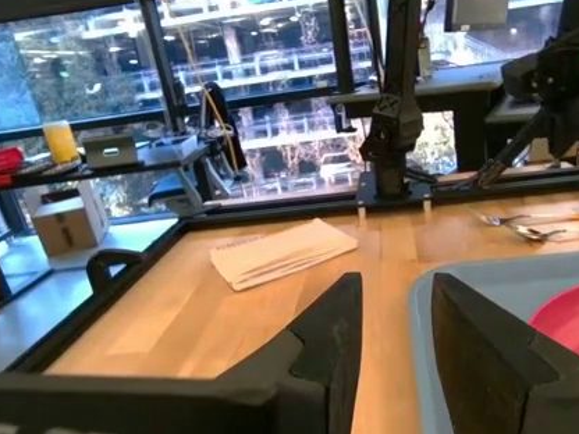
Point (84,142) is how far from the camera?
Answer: 2.12 m
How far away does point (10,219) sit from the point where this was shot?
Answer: 3.84 m
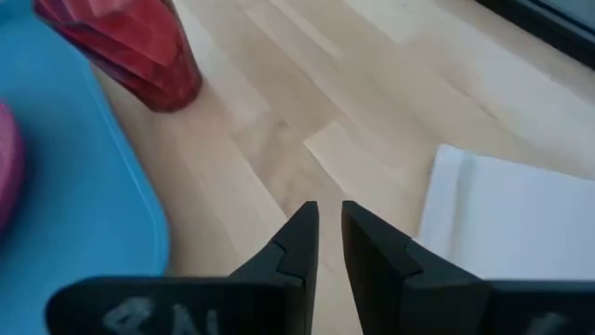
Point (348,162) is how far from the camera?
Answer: 0.23 m
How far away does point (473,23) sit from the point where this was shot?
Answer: 0.28 m
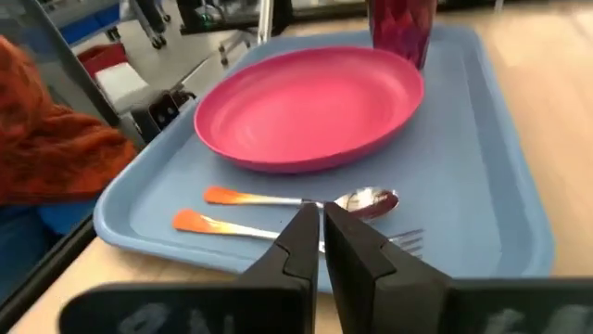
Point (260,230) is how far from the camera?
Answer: 0.23 m
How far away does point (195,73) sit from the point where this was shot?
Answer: 2.75 m
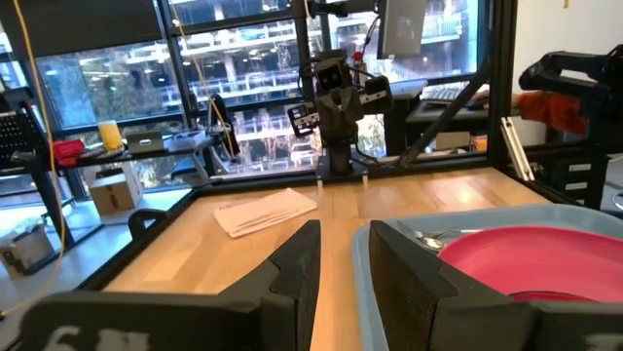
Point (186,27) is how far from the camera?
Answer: 3.04 m
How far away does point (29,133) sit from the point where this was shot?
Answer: 2.00 m
